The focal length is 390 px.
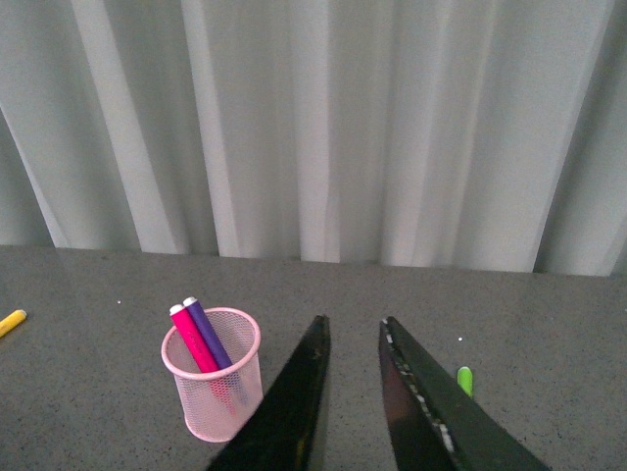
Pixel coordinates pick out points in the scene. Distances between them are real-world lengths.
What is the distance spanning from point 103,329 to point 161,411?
175 millimetres

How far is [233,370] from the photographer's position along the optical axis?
1.063 ft

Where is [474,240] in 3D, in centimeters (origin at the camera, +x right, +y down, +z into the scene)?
(26.5, 0.1, 64.0)

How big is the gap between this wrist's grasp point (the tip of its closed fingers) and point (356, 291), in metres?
0.49

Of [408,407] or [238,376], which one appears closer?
[408,407]

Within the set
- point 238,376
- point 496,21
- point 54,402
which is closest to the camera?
point 238,376

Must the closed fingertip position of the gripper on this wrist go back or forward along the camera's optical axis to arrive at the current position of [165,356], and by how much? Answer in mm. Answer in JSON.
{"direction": "forward", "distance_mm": 231}

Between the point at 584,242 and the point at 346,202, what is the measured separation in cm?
37.0

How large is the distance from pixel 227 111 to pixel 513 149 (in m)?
0.40

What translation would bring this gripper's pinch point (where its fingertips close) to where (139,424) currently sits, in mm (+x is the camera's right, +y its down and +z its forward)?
(-182, 162, 287)

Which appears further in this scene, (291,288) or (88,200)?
(88,200)

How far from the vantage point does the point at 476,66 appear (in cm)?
50.8

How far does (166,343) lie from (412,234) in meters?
0.41

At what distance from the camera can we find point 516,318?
521 millimetres

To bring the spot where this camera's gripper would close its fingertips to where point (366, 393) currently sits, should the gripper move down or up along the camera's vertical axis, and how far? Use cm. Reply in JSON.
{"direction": "down", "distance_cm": 14.2}

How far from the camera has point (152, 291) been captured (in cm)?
58.3

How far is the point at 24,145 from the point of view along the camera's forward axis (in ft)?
1.92

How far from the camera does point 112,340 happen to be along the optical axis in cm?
49.5

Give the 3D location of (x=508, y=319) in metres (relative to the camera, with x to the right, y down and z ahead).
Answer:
(0.262, 0.106, 0.520)

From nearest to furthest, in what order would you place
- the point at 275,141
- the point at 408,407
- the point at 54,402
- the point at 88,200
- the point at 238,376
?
the point at 408,407 < the point at 238,376 < the point at 54,402 < the point at 275,141 < the point at 88,200

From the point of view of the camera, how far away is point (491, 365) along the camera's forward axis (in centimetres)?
45.0

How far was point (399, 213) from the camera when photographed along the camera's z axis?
0.61m

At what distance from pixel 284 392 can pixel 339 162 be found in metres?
0.52

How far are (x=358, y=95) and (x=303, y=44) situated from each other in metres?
0.10

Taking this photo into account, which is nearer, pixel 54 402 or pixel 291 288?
pixel 54 402

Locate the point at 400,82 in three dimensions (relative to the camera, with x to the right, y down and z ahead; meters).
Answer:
(0.118, -0.215, 0.531)

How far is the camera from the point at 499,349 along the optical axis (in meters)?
0.47
